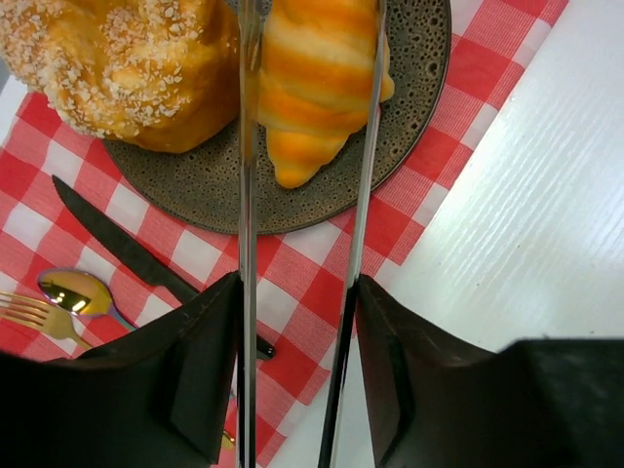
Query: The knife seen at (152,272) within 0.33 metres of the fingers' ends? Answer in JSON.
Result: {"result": true}
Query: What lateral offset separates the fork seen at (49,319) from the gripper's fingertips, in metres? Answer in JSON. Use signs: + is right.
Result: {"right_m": -0.198}
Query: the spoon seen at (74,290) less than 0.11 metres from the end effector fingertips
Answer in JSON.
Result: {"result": false}
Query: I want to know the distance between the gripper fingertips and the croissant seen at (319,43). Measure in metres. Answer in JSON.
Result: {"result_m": 0.108}
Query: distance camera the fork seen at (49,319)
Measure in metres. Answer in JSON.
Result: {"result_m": 0.290}
